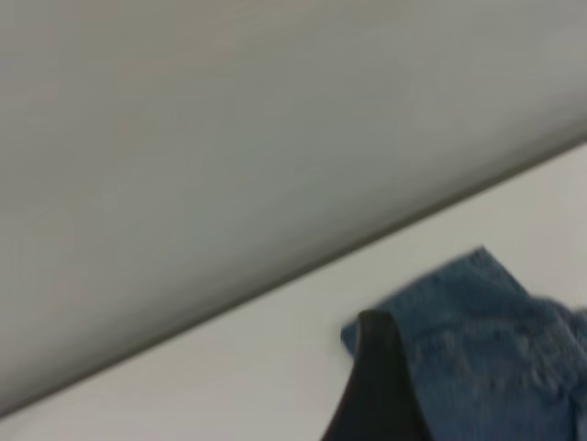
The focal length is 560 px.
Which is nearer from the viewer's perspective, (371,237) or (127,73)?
(127,73)

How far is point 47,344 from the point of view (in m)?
0.743

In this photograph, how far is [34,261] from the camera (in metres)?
0.630

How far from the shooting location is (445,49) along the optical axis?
64.1 cm

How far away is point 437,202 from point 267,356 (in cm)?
36.0

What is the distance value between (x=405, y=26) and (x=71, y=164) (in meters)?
0.369

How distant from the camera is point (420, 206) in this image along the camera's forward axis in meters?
0.861

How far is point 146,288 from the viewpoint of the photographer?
2.426 feet

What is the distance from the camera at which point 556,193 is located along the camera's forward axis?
0.777m

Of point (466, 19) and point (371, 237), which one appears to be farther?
point (371, 237)

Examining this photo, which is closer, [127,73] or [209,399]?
[127,73]

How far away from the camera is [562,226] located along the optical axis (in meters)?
0.747

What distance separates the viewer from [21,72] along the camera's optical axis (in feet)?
1.546

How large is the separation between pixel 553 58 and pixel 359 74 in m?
0.286

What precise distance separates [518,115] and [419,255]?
242 millimetres

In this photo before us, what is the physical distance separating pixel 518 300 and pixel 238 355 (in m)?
0.352

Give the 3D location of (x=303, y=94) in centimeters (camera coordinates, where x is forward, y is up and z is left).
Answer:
(60.4, 14.3, -0.4)

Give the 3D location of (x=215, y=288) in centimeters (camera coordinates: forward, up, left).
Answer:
(80.1, -8.7, 11.9)

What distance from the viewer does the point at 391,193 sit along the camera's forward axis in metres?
0.804

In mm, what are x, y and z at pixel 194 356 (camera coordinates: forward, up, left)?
(733, -167, 136)

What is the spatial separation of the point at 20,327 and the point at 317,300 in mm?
372
